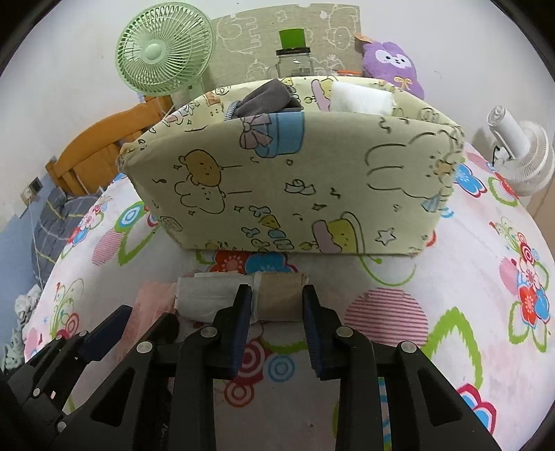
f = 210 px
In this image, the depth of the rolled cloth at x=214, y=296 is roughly 4.8 in.
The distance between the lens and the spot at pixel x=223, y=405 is 3.6 in.
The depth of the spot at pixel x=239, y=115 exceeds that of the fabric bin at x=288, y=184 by 1.2 in.
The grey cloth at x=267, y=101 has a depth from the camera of 4.8 in.
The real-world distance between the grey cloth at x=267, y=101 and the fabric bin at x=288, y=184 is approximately 2.7 in.
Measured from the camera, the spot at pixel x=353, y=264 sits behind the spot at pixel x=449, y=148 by 2.9 in.
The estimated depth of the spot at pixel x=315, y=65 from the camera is 16.4 in.
